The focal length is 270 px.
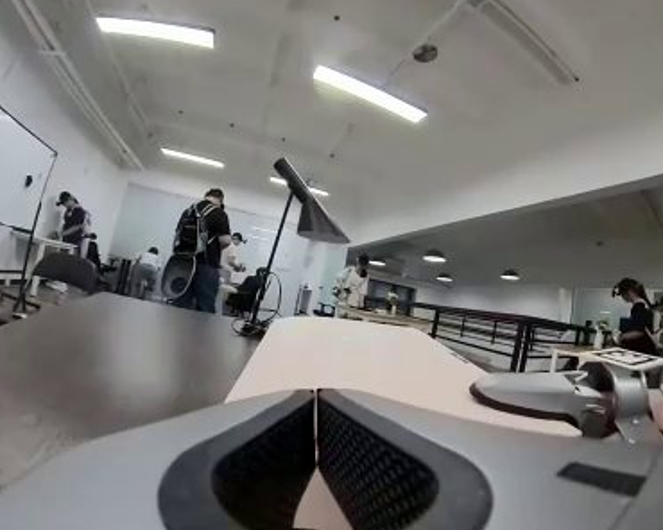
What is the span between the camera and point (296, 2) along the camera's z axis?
215.7 centimetres

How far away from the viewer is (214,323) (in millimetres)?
757

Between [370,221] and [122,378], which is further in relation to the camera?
[370,221]

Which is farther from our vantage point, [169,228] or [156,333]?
[169,228]

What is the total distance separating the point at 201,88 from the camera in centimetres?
373.9

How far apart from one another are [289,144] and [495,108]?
3.84 m

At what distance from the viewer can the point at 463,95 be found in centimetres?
305.7

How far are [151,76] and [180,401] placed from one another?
535.4 centimetres

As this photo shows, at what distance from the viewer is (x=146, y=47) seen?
2.75 m

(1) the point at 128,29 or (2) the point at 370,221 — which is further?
(2) the point at 370,221

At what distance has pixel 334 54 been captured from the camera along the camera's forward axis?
9.383ft

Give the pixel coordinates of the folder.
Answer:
[352, 351]

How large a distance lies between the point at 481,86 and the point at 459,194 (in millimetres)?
1509

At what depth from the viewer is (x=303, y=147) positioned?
5336 mm

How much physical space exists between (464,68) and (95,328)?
3.90 m

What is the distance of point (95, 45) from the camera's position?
2419mm

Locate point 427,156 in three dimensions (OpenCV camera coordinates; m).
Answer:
(1.730, -1.922, 4.502)

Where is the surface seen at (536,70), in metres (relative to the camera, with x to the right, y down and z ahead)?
(2.379, -2.172, 2.253)
